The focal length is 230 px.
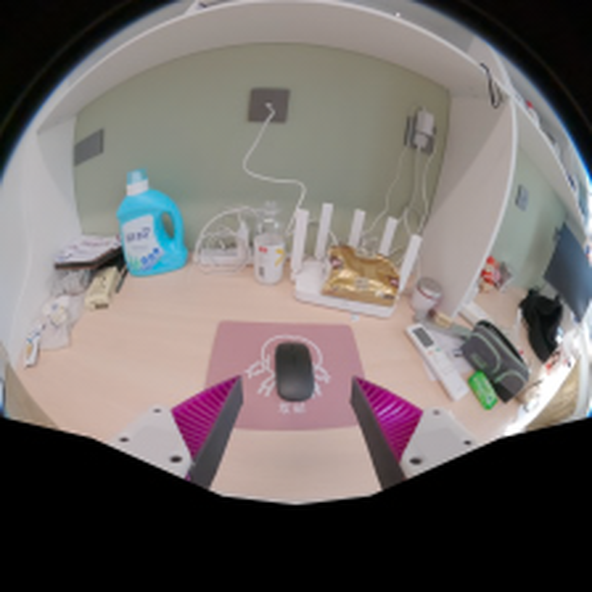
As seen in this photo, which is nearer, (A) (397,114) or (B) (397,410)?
(B) (397,410)

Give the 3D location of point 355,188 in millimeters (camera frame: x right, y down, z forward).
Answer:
(148, -266, 523)

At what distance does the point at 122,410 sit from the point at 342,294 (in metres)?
0.47

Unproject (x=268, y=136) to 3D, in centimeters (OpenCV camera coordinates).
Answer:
(-6.5, -36.7, 43.7)

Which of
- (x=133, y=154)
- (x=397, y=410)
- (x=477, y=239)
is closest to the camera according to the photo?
(x=397, y=410)

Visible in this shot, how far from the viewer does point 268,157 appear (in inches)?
18.54

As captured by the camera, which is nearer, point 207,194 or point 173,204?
point 173,204

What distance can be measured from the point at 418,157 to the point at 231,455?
73.1 centimetres

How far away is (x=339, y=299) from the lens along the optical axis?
18.61 inches

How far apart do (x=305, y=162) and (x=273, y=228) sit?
191 millimetres

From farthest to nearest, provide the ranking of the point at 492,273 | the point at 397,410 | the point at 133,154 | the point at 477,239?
the point at 492,273
the point at 133,154
the point at 477,239
the point at 397,410

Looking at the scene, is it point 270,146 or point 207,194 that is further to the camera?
point 207,194

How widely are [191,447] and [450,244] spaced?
60.2 cm

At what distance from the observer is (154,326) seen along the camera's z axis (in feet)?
1.31

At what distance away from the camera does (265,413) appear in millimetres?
302

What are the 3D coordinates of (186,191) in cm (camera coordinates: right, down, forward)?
(-28.7, -27.0, 50.9)

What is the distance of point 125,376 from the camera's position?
0.986ft

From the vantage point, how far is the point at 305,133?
435 mm

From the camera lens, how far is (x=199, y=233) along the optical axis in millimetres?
588

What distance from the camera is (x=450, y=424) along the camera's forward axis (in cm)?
7.8

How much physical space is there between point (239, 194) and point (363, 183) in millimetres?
311

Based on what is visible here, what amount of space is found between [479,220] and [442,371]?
0.32 meters

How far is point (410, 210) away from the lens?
550 millimetres
